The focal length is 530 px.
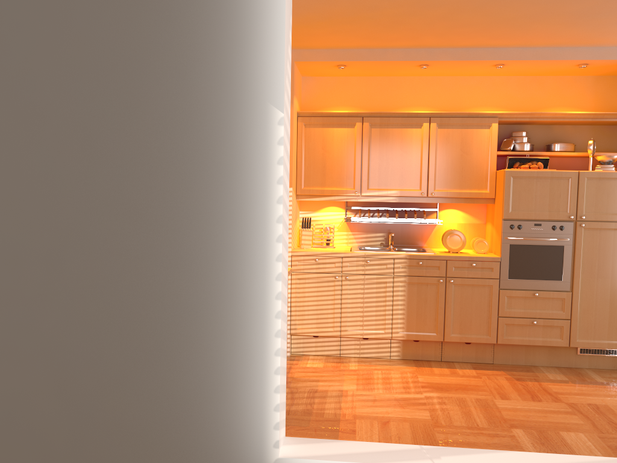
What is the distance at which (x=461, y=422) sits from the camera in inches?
137

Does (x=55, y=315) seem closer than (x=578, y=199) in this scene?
Yes

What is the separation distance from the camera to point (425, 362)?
4.73m

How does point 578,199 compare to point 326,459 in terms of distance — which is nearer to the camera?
point 326,459

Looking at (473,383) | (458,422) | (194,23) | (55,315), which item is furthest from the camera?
(473,383)

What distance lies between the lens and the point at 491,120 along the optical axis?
4737 mm

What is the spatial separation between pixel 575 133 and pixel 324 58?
2456mm

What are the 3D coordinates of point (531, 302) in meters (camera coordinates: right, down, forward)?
(1.91, 0.60, 4.56)

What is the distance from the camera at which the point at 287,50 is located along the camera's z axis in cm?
114

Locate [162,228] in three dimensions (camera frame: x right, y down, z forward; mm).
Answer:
(-317, -7, 1157)

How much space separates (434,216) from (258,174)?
4.26 meters

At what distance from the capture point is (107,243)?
117 cm

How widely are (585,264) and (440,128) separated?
5.56 feet

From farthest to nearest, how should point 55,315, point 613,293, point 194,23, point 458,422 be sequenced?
point 613,293
point 458,422
point 55,315
point 194,23

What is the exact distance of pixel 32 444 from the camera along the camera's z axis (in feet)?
4.01

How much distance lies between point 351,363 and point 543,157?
2.44 m

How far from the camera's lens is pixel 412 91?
511cm

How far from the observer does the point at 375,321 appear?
471cm

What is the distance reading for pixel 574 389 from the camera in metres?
4.12

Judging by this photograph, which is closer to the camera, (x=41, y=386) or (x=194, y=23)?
(x=194, y=23)

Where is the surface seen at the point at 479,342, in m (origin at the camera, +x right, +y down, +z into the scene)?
(1.48, 0.96, 4.62)

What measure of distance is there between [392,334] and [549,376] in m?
1.31

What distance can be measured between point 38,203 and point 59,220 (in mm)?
62
